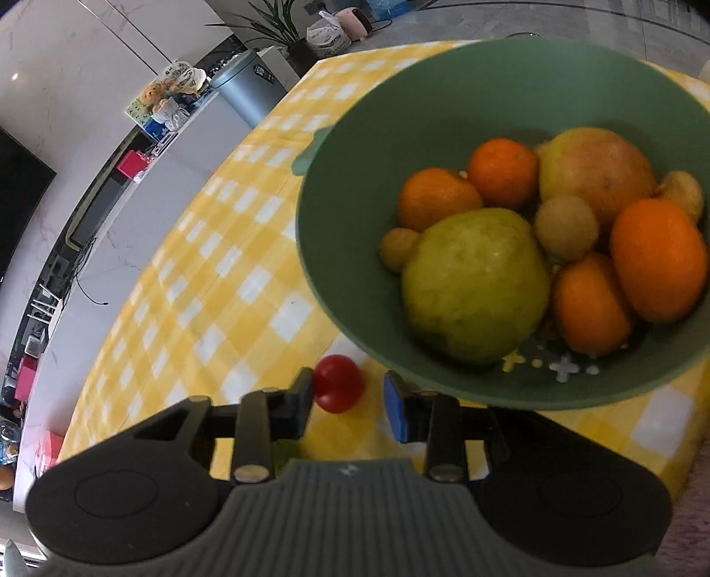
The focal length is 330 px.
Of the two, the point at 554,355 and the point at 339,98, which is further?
the point at 339,98

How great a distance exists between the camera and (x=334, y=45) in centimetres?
149.7

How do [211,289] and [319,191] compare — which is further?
[211,289]

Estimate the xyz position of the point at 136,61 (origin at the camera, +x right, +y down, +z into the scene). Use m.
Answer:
(-1.071, -1.188, 1.062)

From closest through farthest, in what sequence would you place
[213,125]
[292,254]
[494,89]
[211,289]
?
1. [494,89]
2. [292,254]
3. [211,289]
4. [213,125]

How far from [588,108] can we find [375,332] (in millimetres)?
177

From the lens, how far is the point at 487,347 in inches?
4.52

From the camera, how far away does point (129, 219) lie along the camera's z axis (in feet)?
4.014

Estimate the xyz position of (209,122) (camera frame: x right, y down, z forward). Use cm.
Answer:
(-65.8, -82.3, 128.8)

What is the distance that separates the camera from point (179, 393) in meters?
0.246

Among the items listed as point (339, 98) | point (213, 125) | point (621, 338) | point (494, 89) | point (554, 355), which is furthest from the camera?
point (213, 125)

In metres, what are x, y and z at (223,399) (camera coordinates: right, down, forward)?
(-0.091, 0.071, 0.218)

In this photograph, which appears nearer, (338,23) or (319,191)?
(319,191)

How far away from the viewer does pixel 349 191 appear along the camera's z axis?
159 mm

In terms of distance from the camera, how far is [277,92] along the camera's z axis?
4.028 ft

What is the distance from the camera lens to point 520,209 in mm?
165

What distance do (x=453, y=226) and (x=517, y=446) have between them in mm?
83

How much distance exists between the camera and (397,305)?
0.148 metres

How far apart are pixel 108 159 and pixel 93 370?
4.709 ft

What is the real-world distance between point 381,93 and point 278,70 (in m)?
1.665

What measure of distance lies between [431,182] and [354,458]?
5.65 inches

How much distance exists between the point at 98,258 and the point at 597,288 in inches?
64.70

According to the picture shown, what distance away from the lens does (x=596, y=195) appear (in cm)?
10.3
